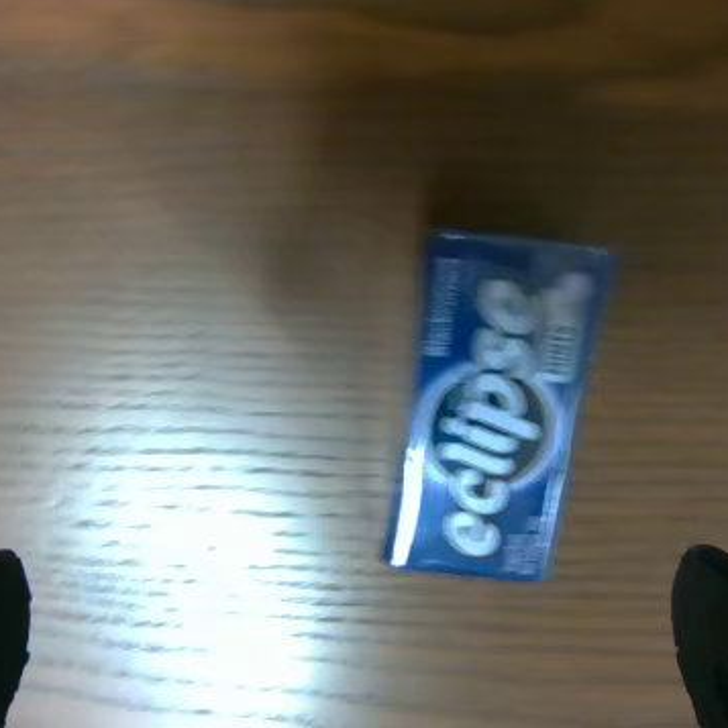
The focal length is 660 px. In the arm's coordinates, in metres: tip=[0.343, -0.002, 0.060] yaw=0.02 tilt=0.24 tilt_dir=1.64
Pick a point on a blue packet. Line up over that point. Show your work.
Blue packet: at (516, 290)
Going straight down, the gripper lands at: (345, 443)
Offset right in the image ≈ 0.035 m
Offset up in the image ≈ 0.040 m
Image right, in the arm's axes = (cos(yaw), sin(yaw)) = (cos(0.02), sin(0.02)) = (1.000, 0.020)
Image up, in the arm's axes = (-sin(yaw), cos(yaw)) = (-0.020, 1.000)
Move = offset right × image right + offset up × image up = 0.035 × (1.000, 0.020) + 0.040 × (-0.020, 1.000) = (0.034, 0.041) m
Goal = tip + move = (0.343, -0.002) + (0.034, 0.041) = (0.377, 0.039) m
Length of the move = √(0.034² + 0.041²) = 0.053 m
Lined up before moving (within 0.02 m)? 0.053 ≥ 0.02, so no
